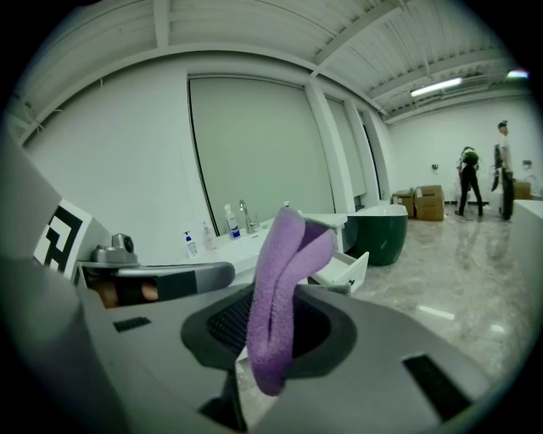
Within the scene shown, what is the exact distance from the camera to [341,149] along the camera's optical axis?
4.895ft

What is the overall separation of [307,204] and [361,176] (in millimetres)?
1408

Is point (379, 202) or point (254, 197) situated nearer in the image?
point (254, 197)

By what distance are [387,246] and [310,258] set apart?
1.441 metres

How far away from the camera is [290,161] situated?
1.350m

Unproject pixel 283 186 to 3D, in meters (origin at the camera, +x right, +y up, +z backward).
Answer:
(0.113, 0.342, -1.327)

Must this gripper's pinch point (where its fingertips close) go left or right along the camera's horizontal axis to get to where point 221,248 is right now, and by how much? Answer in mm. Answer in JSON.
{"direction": "left", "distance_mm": 311}

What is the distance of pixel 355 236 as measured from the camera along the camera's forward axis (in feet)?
4.107

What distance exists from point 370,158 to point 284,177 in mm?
1794

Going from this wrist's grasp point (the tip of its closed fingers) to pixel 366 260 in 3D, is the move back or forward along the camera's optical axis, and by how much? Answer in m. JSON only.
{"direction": "forward", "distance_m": 0.468}

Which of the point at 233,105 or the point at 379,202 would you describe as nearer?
the point at 233,105

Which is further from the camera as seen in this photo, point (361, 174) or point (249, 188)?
point (361, 174)

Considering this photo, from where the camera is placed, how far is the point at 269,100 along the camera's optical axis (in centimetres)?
118.9

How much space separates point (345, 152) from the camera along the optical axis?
1787 mm

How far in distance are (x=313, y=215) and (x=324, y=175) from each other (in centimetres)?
90.0

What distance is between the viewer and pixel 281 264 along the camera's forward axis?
0.315 feet

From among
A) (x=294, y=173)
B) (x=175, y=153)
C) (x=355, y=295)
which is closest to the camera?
(x=175, y=153)

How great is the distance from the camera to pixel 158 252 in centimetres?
71.9

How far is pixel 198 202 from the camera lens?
82.8 centimetres

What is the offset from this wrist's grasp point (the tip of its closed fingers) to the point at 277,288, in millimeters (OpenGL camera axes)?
(10, 5, 25)

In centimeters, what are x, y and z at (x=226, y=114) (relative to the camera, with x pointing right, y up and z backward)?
(-44.9, 101.0, -101.0)

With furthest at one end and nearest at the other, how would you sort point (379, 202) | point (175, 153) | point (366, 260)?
point (379, 202) > point (175, 153) > point (366, 260)

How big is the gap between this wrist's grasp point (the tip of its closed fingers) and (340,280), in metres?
0.544

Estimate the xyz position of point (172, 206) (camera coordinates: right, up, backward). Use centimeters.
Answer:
(-69.6, 8.3, -75.5)

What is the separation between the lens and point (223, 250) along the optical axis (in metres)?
0.719

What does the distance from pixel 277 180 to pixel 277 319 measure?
1.299m

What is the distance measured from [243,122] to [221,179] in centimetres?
63.7
